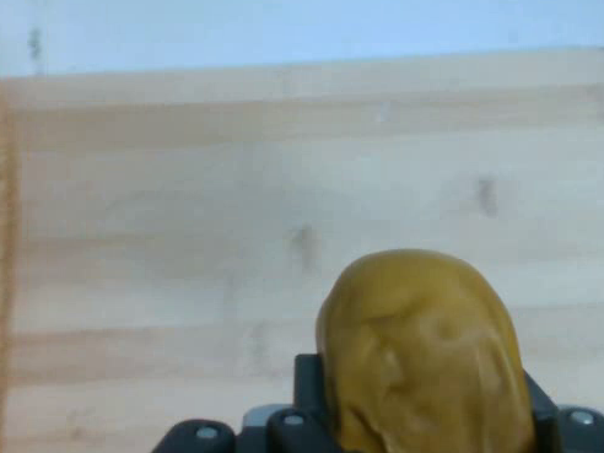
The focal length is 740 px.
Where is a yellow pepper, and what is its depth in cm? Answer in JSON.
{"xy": [422, 376], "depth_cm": 14.3}
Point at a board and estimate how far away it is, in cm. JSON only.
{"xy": [258, 211], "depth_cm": 38.1}
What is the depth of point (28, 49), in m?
0.403
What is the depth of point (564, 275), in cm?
37.6
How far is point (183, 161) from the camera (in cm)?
38.7
